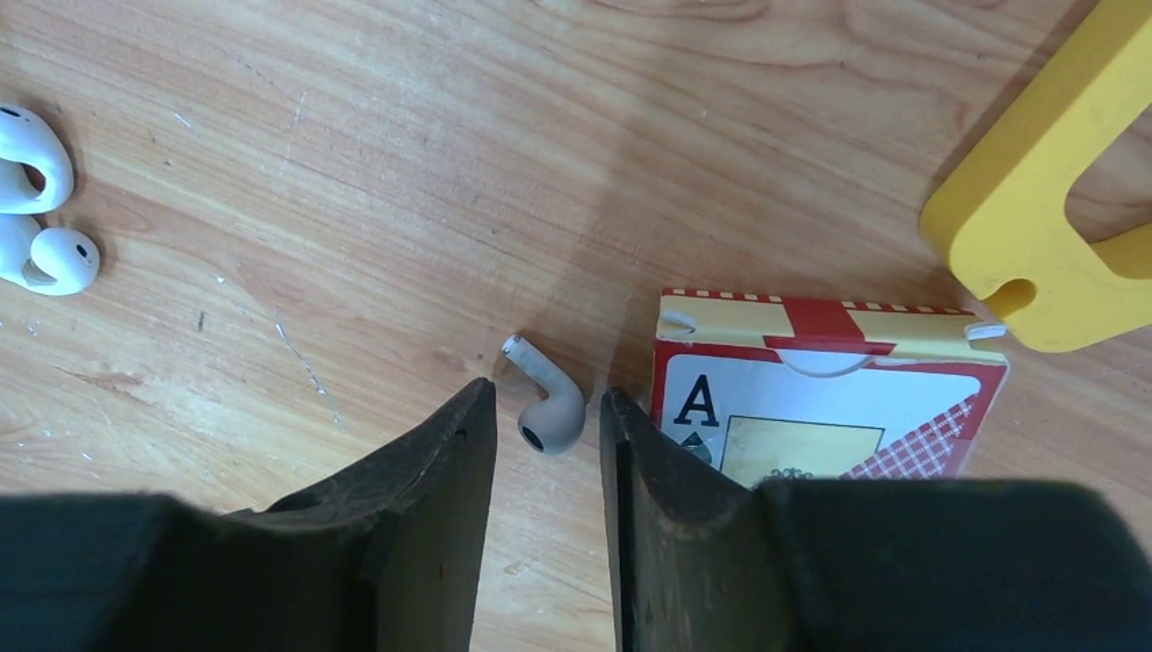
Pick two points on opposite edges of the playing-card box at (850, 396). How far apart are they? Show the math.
Physical size ≈ 6.5 cm
Endpoints: (653, 382), (989, 407)
Size in pixels = √((989 − 653)² + (407 − 382)²) = 337 px
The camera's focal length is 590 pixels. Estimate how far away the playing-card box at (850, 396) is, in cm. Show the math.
Distance = focal length × physical size / size in pixels = 590 × 6.5 / 337 = 11.4 cm
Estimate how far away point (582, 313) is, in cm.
13.9
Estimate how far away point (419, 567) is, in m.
0.076
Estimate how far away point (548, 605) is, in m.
0.202
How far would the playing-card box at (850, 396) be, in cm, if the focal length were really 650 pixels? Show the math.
Distance = focal length × physical size / size in pixels = 650 × 6.5 / 337 = 12.5 cm
